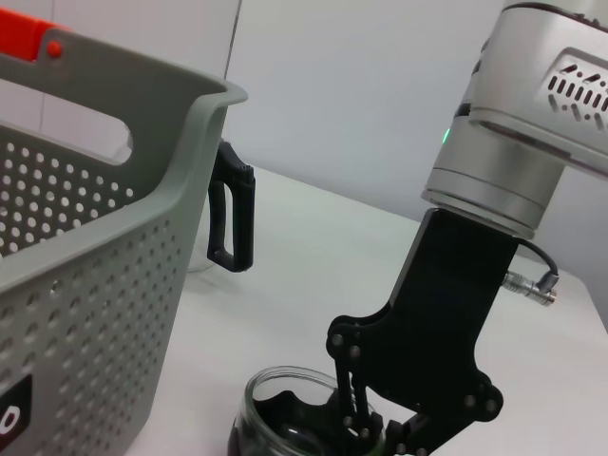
Q1. Which sits closer to the camera, the spot at (280, 365) or the spot at (470, 187), in this frame?
A1. The spot at (470, 187).

Q2. Determine the additional camera distance of the spot at (417, 221) over the spot at (520, 91). Give it in centimeters.
A2. 65.4 centimeters.

Q3. Farther one, the spot at (216, 220) or the spot at (203, 54)?
A3. The spot at (203, 54).

Q4. How much distance lies between the spot at (216, 220) and the spot at (520, 91), point to point (centimeters)?
A4. 31.7 centimeters.

